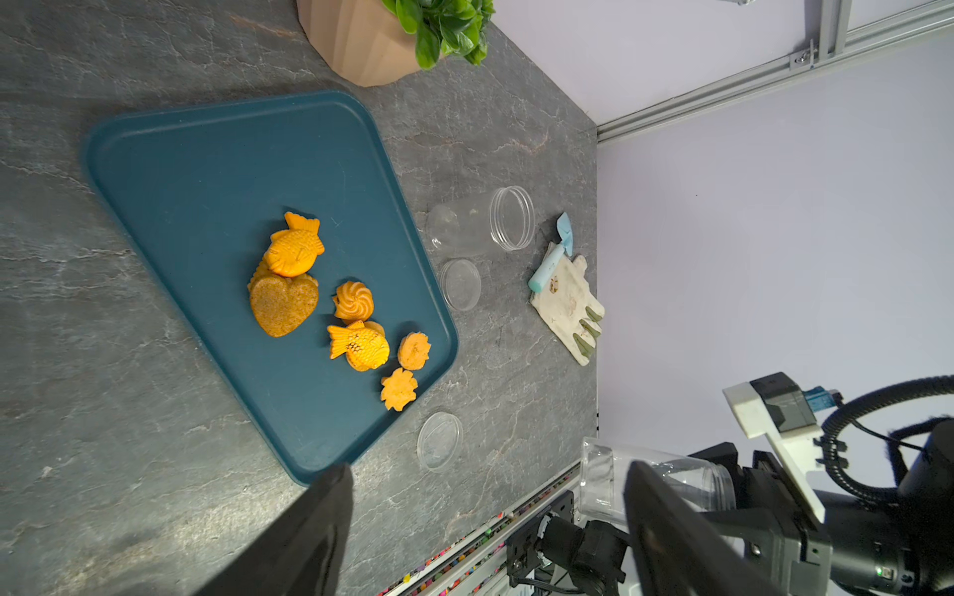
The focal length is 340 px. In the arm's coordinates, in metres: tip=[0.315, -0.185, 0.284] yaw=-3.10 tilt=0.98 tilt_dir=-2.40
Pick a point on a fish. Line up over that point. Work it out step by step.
Fish: at (296, 247)
Going straight down, the gripper lands at: (239, 384)
Offset right in the image: about 0.027 m
Offset up in the image: about 0.105 m
Image right, in the arm's axes = (cos(yaw), sin(yaw)) = (cos(-3.10), sin(-3.10)) = (-0.999, -0.042)
Image up, in the arm's axes = (-sin(yaw), cos(yaw)) = (0.042, -0.999)
Move = offset right * image right + offset up * image up = 0.027 * (-0.999, -0.042) + 0.105 * (0.042, -0.999) = (-0.023, -0.106) m
Target = tip + move = (0.315, -0.185) + (-0.023, -0.106) = (0.292, -0.291) m
Distance to move = sqrt((-0.023)^2 + (-0.106)^2) = 0.108 m
Already lined up (within 0.02 m)? 0.108 >= 0.02, so no
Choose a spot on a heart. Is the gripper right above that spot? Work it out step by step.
Heart: at (283, 299)
Going straight down, the gripper lands at: (239, 384)
Offset right in the image: about 0.020 m
Offset up in the image: about 0.063 m
Image right, in the arm's axes = (cos(yaw), sin(yaw)) = (cos(-3.10), sin(-3.10)) = (-0.999, -0.042)
Image up, in the arm's axes = (-sin(yaw), cos(yaw)) = (0.042, -0.999)
Move = offset right * image right + offset up * image up = 0.020 * (-0.999, -0.042) + 0.063 * (0.042, -0.999) = (-0.017, -0.064) m
Target = tip + move = (0.315, -0.185) + (-0.017, -0.064) = (0.298, -0.249) m
Distance to move = sqrt((-0.017)^2 + (-0.064)^2) = 0.066 m
Lined up (within 0.02 m)? 0.066 >= 0.02, so no
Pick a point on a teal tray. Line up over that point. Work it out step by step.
Teal tray: at (200, 175)
Going straight down, the gripper lands at: (239, 384)
Offset right in the image: about -0.034 m
Offset up in the image: about 0.149 m
Image right, in the arm's axes = (cos(yaw), sin(yaw)) = (cos(-3.10), sin(-3.10)) = (-0.999, -0.042)
Image up, in the arm's axes = (-sin(yaw), cos(yaw)) = (0.042, -0.999)
Move = offset right * image right + offset up * image up = -0.034 * (-0.999, -0.042) + 0.149 * (0.042, -0.999) = (0.040, -0.147) m
Target = tip + move = (0.315, -0.185) + (0.040, -0.147) = (0.355, -0.332) m
Distance to move = sqrt(0.040^2 + (-0.147)^2) = 0.152 m
Already lined up (within 0.02 m)? 0.152 >= 0.02, so no
